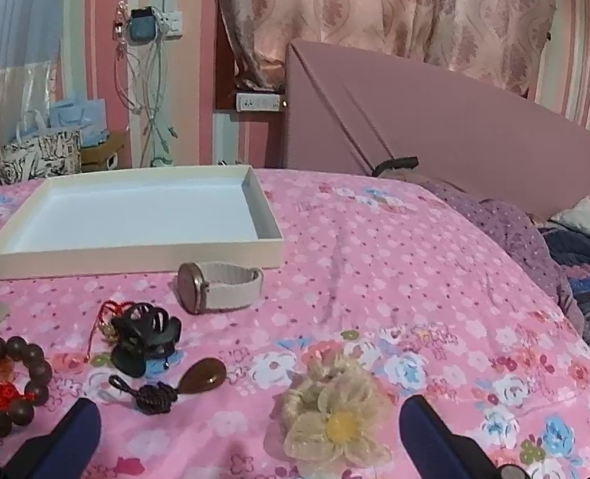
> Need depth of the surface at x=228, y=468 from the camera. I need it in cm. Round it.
18
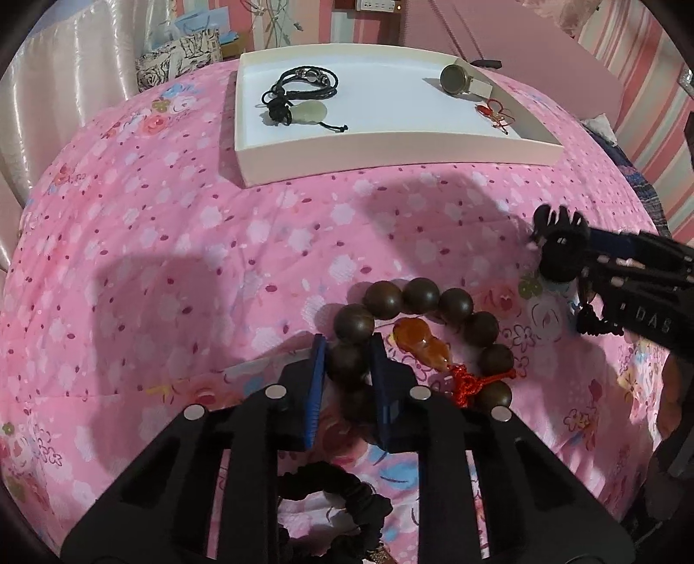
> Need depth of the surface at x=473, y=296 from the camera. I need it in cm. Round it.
15
